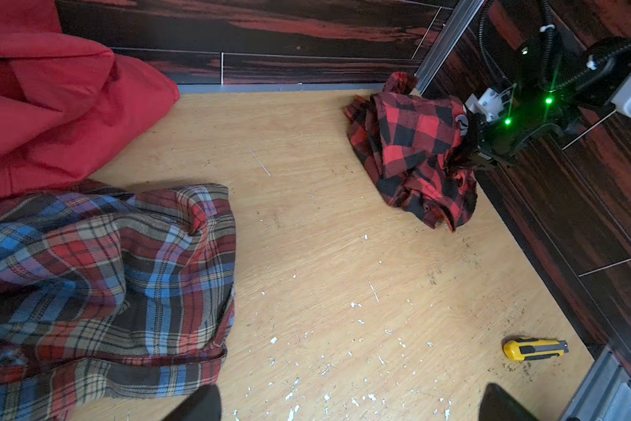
Question: what's the forward distance to the plain red cloth at (48, 106) from the fingertips along the gripper's axis
Answer: 8.6 inches

Question: Estimate the left/right move needed to align the gripper with the plain red cloth at (48, 106).
Answer: left 10.6 inches

Question: Which way in the onboard image, up or down, gets the tool pointing at the plain red cloth at (48, 106)?
Answer: up

